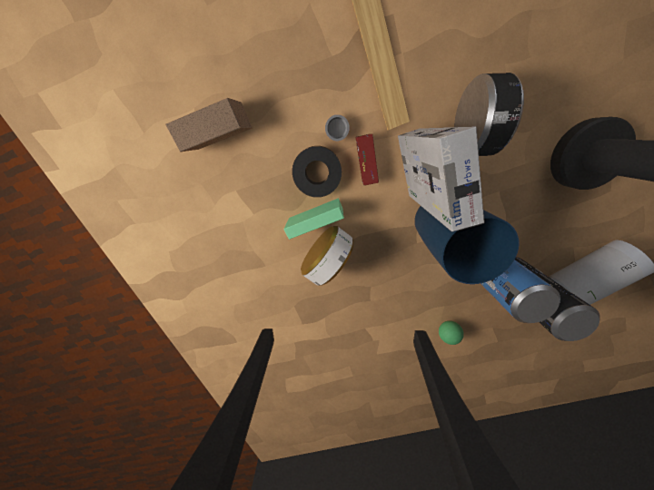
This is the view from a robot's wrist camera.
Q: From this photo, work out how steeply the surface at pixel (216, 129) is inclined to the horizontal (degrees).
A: 0°.
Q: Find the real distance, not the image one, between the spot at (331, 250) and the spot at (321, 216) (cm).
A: 5 centimeters.
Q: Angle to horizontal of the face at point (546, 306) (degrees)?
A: 0°.
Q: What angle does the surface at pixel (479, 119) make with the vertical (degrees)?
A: 0°.
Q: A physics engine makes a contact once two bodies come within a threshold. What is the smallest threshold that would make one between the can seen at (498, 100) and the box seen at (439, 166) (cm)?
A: 3 centimeters.
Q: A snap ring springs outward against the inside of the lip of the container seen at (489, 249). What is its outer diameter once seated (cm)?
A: 8 centimeters.
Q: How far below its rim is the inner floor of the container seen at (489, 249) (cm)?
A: 11 centimeters.
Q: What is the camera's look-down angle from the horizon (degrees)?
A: 67°.
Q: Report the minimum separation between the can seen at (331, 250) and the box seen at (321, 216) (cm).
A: 1 centimeter.
